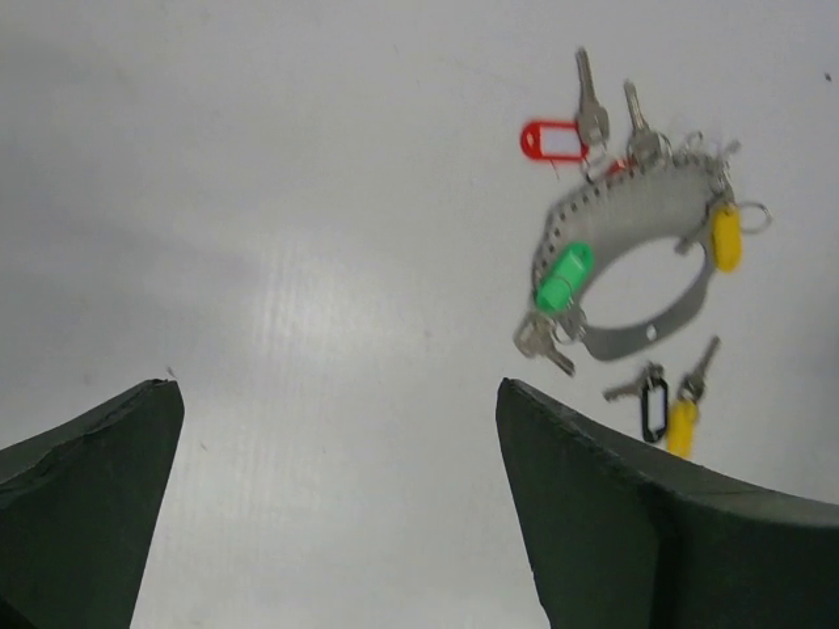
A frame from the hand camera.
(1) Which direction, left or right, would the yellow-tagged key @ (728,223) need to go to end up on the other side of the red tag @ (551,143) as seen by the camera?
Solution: Left
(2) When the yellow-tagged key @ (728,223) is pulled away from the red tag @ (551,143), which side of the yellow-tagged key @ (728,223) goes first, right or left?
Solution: Right
